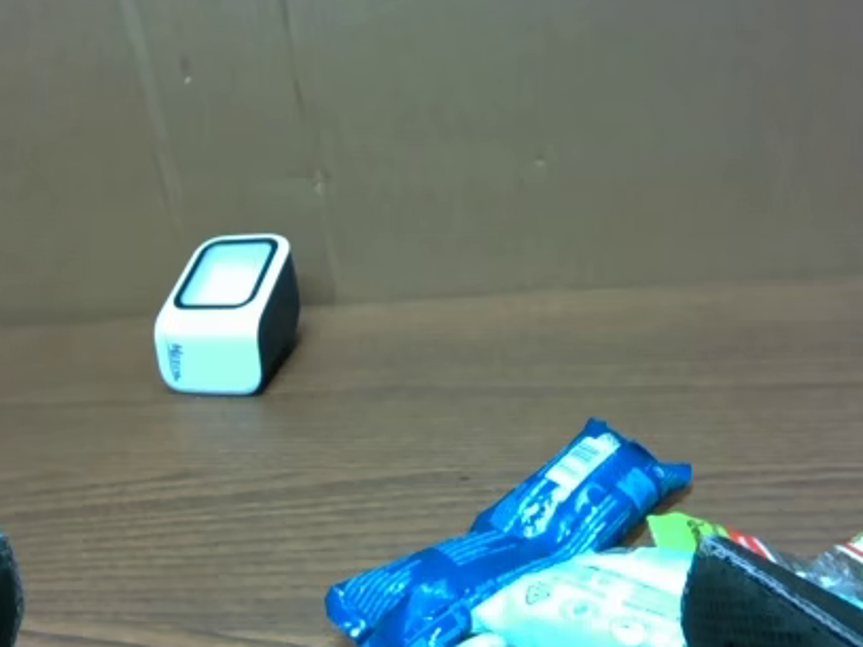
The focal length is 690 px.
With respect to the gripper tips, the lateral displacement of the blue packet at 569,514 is 10.4 cm right.
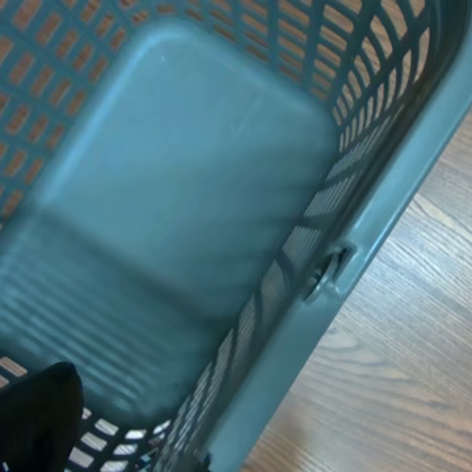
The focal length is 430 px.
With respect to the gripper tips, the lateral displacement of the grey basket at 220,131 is 7.8 cm left.
